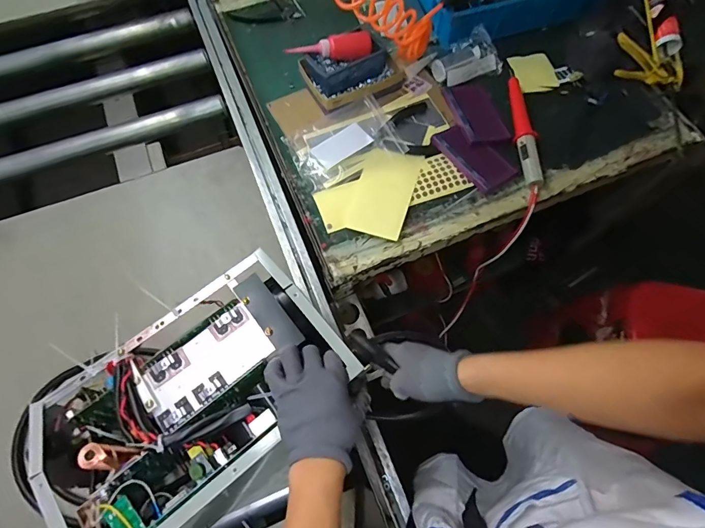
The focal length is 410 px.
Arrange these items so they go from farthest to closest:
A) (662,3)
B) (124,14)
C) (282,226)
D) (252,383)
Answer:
(124,14) → (662,3) → (282,226) → (252,383)

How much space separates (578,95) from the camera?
0.81m

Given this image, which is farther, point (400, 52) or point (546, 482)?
point (400, 52)

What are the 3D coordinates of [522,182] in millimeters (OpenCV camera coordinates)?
(307, -147, 732)

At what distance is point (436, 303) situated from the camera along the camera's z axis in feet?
3.54

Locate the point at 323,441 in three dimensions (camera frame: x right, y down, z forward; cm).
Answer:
(-3.0, 18.1, 41.4)

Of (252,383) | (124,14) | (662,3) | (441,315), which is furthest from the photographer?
(124,14)

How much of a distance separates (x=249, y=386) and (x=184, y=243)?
1.093 ft

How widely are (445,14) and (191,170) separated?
1.975 ft

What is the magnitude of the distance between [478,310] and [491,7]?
3.286ft

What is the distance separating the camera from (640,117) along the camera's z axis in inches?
32.01

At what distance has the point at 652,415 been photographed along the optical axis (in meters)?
0.33

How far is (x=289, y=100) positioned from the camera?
82.7 cm

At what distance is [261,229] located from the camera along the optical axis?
0.72 m

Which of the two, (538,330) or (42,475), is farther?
(538,330)

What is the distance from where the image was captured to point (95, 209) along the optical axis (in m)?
0.74

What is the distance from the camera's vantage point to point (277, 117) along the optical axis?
798 millimetres

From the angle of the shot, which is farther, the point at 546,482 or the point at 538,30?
the point at 538,30

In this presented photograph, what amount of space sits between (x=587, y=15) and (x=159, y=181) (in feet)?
3.04

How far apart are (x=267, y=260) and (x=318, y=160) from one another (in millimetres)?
271

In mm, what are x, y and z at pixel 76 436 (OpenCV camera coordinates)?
(-357, 224, 524)

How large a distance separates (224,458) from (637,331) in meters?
0.87

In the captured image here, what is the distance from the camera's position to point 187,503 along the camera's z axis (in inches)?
16.94
